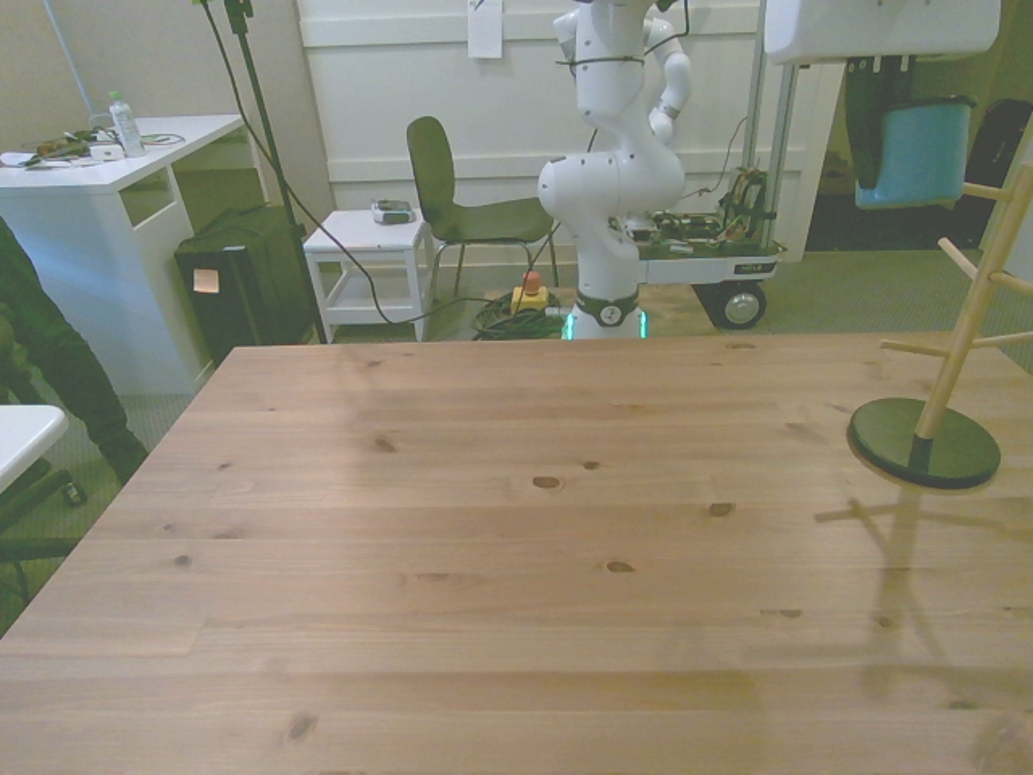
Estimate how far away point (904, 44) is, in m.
0.500
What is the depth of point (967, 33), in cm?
51.0
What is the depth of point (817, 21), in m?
0.475
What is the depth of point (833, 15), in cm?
47.7
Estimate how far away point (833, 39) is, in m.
0.482
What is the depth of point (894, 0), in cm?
48.6
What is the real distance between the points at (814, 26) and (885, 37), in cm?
6.6
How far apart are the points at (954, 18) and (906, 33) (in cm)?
4.7
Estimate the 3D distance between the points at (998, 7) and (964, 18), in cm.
3.4
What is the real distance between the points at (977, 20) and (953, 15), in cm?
2.5
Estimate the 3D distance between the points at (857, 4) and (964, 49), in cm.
12.4
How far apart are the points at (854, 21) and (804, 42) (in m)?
0.045
